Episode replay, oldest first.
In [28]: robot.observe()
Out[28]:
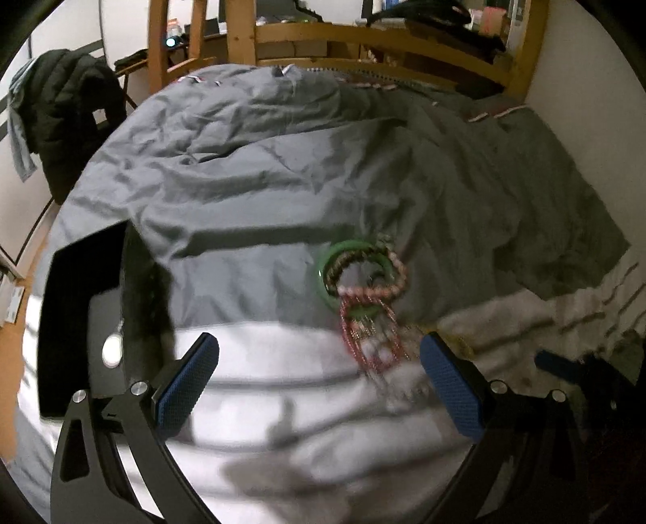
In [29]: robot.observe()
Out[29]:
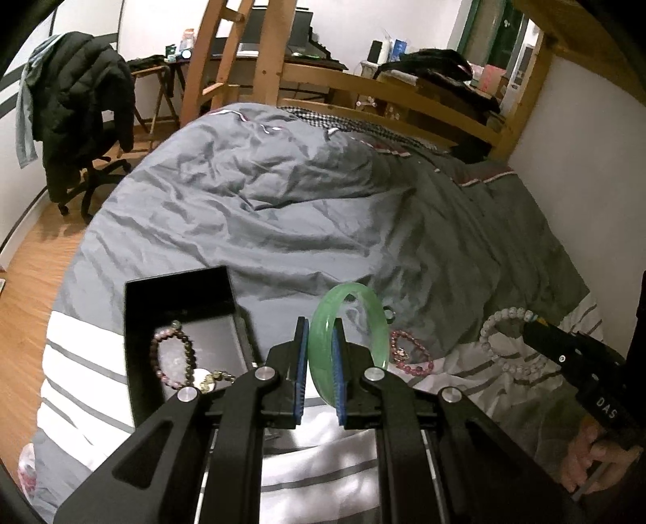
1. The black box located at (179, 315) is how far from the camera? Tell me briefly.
Looks like 25.9cm.
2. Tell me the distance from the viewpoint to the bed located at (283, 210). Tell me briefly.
It's 39.4cm away.
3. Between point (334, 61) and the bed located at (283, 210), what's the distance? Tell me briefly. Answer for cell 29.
~181.3cm
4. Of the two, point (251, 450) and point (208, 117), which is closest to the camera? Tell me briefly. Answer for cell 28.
Point (251, 450) is nearer.
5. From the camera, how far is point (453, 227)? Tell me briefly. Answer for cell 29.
Around 45.1cm.
